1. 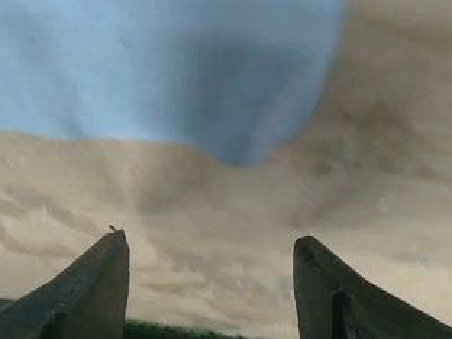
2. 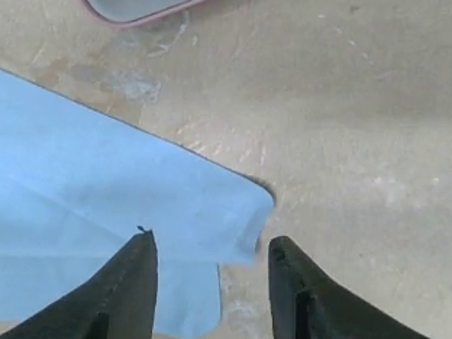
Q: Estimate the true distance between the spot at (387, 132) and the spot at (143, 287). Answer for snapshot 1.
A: Estimated: 0.106 m.
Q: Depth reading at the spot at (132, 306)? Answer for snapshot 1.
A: About 0.207 m from the camera.
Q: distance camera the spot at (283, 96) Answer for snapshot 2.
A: The camera is 0.188 m from the spot at (283, 96).
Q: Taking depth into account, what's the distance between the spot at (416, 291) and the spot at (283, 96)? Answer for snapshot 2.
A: I'd say 0.086 m.
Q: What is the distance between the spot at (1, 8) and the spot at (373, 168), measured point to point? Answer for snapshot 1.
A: Around 0.086 m, point to point.
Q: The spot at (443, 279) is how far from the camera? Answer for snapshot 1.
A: Approximately 0.168 m.
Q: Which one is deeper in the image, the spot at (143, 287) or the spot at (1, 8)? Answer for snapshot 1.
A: The spot at (143, 287) is farther.
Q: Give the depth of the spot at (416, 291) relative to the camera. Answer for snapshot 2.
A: Looks like 0.205 m.
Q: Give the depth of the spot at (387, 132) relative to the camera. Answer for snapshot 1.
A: It's 0.123 m away.
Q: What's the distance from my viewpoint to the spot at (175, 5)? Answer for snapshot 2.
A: The camera is 0.178 m from the spot at (175, 5).
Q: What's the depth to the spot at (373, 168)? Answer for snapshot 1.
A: The spot at (373, 168) sits about 0.132 m away.
